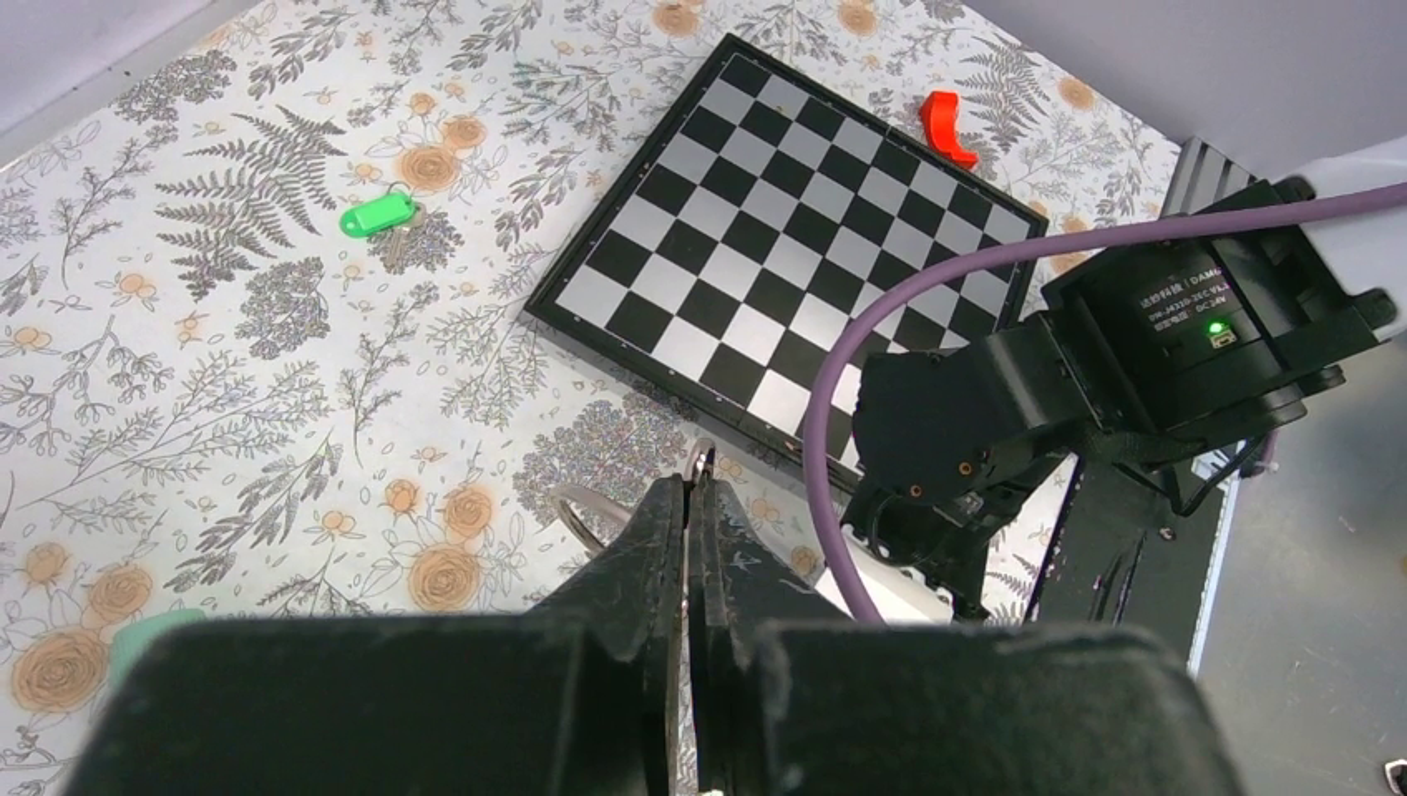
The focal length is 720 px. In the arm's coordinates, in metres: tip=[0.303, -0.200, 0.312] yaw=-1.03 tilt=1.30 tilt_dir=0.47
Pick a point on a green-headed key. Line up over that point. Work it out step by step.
Green-headed key: at (389, 211)
Where the gripper would land: (586, 643)
Offset right in the picture ≈ -0.151 m
Offset up in the picture ≈ 0.271 m
Picture right, in the arm's axes = (cos(yaw), sin(yaw)) = (cos(-1.03), sin(-1.03)) = (0.515, -0.857)
Picture up, in the arm's axes = (-sin(yaw), cos(yaw)) = (0.857, 0.515)
Move = offset right × picture right + offset up × picture up = -0.151 × (0.515, -0.857) + 0.271 × (0.857, 0.515) = (0.154, 0.269) m
New position = tip + move = (0.303, -0.200) + (0.154, 0.269) = (0.457, 0.069) m
Distance to move = √(0.154² + 0.269²) = 0.310 m
Lined up already (within 0.02 m)? 0.310 ≥ 0.02, so no
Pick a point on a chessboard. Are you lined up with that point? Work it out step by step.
Chessboard: at (778, 208)
Where the gripper would land: (586, 643)
Offset right in the picture ≈ 0.121 m
Offset up in the picture ≈ 0.312 m
Picture right, in the arm's axes = (cos(yaw), sin(yaw)) = (cos(-1.03), sin(-1.03)) = (0.515, -0.857)
Picture up, in the arm's axes = (-sin(yaw), cos(yaw)) = (0.857, 0.515)
Move = offset right × picture right + offset up × picture up = 0.121 × (0.515, -0.857) + 0.312 × (0.857, 0.515) = (0.330, 0.057) m
New position = tip + move = (0.303, -0.200) + (0.330, 0.057) = (0.633, -0.143) m
Distance to move = √(0.330² + 0.057²) = 0.335 m
Lined up (within 0.02 m)? 0.335 ≥ 0.02, so no
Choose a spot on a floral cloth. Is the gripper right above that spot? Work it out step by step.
Floral cloth: at (301, 418)
Where the gripper would land: (586, 643)
Offset right in the picture ≈ -0.177 m
Offset up in the picture ≈ 0.121 m
Picture right, in the arm's axes = (cos(yaw), sin(yaw)) = (cos(-1.03), sin(-1.03)) = (0.515, -0.857)
Picture up, in the arm's axes = (-sin(yaw), cos(yaw)) = (0.857, 0.515)
Move = offset right × picture right + offset up × picture up = -0.177 × (0.515, -0.857) + 0.121 × (0.857, 0.515) = (0.013, 0.214) m
New position = tip + move = (0.303, -0.200) + (0.013, 0.214) = (0.316, 0.014) m
Distance to move = √(0.013² + 0.214²) = 0.214 m
Lined up (within 0.02 m)? 0.214 ≥ 0.02, so no
